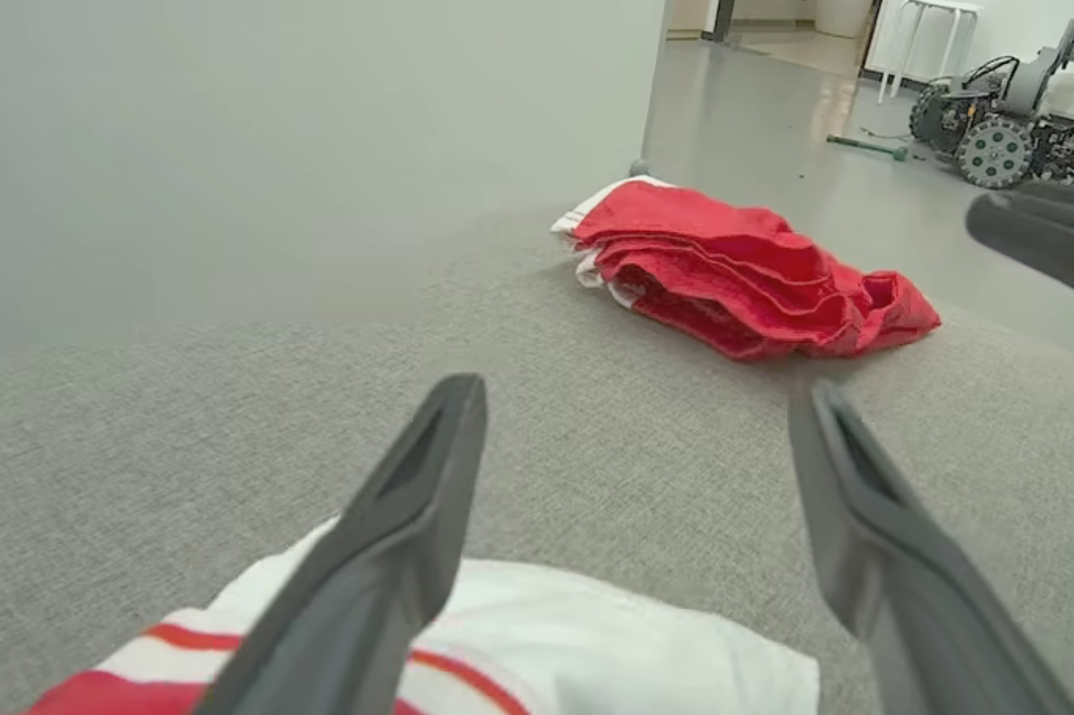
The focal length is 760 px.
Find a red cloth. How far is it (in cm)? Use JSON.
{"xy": [727, 273], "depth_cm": 33.9}
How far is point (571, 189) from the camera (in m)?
1.011
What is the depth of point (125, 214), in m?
0.576
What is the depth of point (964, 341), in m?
0.430
